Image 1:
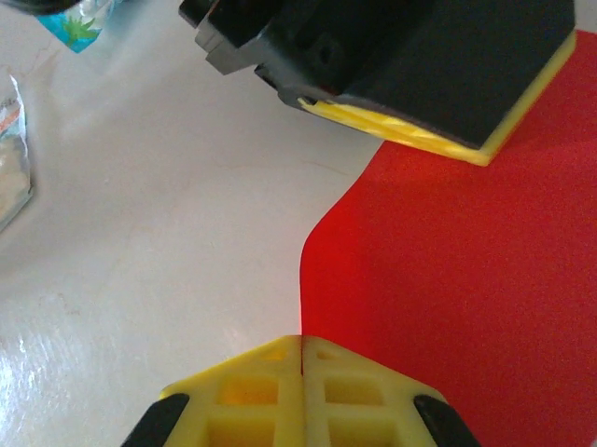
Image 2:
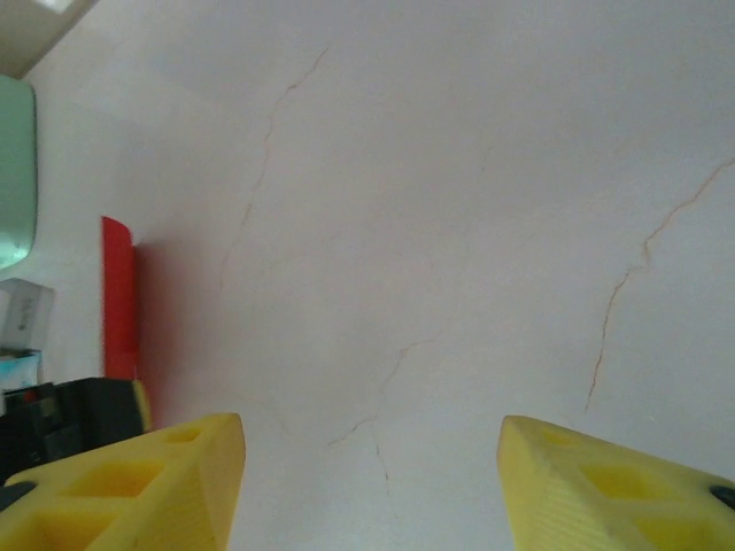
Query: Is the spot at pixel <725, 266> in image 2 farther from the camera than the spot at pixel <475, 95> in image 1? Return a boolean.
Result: true
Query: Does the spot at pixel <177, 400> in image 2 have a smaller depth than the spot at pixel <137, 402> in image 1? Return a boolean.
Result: false
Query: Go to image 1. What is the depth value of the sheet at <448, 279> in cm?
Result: 12.1 cm
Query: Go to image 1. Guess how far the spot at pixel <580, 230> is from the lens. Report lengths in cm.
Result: 10.9 cm
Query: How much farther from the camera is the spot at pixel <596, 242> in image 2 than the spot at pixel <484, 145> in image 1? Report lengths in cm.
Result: 14.1 cm
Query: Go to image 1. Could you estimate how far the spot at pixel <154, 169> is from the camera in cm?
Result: 19.6 cm
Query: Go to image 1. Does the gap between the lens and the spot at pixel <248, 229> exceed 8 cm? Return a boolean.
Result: true
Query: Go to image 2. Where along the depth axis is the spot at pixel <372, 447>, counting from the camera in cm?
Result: 27.9 cm
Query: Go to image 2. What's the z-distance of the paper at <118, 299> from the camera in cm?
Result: 37.7 cm
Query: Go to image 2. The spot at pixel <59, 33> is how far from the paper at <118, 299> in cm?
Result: 36.9 cm
